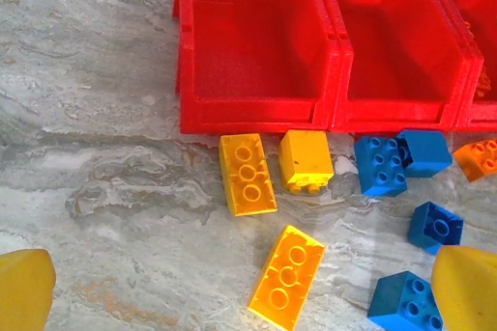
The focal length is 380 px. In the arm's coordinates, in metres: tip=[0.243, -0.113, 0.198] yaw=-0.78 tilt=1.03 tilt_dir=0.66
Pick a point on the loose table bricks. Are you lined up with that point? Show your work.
Loose table bricks: at (287, 278)
Where the gripper would land if lowered straight down: (179, 330)
Error right in the picture ~ 0.069 m
Error up in the picture ~ 0.031 m
Picture right, in the arm's axes = (cos(yaw), sin(yaw)) = (cos(-0.78), sin(-0.78)) = (0.711, -0.703)
Picture up, in the arm's axes = (-sin(yaw), cos(yaw)) = (0.703, 0.711)
Move = error right * picture right + error up * picture up = 0.069 * (0.711, -0.703) + 0.031 * (0.703, 0.711) = (0.071, -0.026) m
New position = tip + move = (0.243, -0.113) + (0.071, -0.026) = (0.314, -0.139) m
Length of the move = sqrt(0.071**2 + (-0.026)**2) = 0.076 m
Lined up (within 0.02 m)? 0.076 >= 0.02, so no
